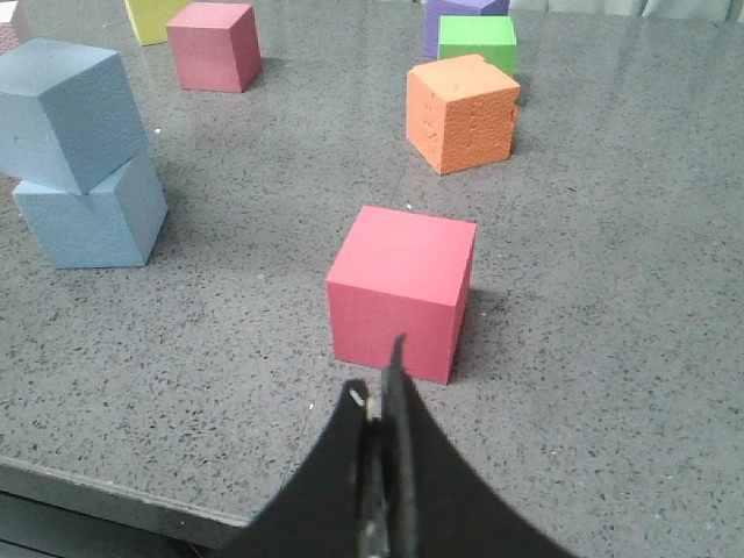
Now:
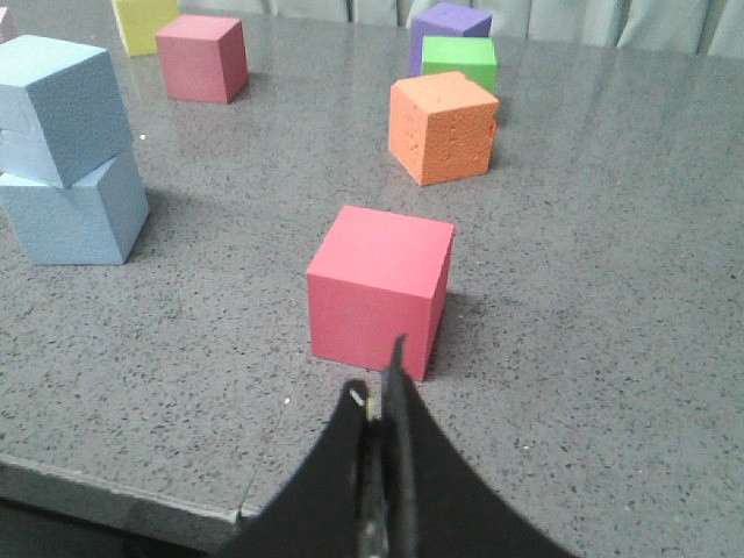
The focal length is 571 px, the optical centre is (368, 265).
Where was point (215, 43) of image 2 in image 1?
[227, 32]
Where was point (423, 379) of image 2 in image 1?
[448, 382]
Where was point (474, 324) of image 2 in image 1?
[498, 323]
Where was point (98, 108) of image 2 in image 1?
[112, 112]
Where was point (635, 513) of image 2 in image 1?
[665, 521]
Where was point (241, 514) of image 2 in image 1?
hidden
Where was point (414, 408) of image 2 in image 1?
on the gripper
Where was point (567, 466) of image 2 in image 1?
[596, 472]
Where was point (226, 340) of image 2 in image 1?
[248, 343]
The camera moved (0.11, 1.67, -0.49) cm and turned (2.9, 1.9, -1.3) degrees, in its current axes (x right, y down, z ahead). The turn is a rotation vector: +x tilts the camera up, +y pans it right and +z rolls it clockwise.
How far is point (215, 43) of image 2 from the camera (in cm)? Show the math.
In image 1: (227, 32)
Lens distortion: small
Corrected for the turn = (227, 32) rotated by (-2.9, -1.9, 1.3) degrees = (215, 60)
Parallax in y = 60 - 43 = 17 px
Pixels from centre = 60 - 265 = -205 px
Depth = (focal length * move down - pixels from centre * move ahead) / parallax = (571 * 1.67 - (-205) * (-0.49)) / 17 = (953.57 - 100.45) / 17 = 853.12 / 17 = 50.2 cm
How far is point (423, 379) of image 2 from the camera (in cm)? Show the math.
In image 1: (448, 382)
Lens distortion: small
Corrected for the turn = (448, 382) rotated by (-2.9, -1.9, 1.3) degrees = (427, 414)
Parallax in y = 414 - 379 = 35 px
Pixels from centre = 414 - 265 = 149 px
Depth = (focal length * move down - pixels from centre * move ahead) / parallax = (571 * 1.67 - 149 * (-0.49)) / 35 = (953.57 - (-73.01)) / 35 = 1026.58 / 35 = 29.3 cm
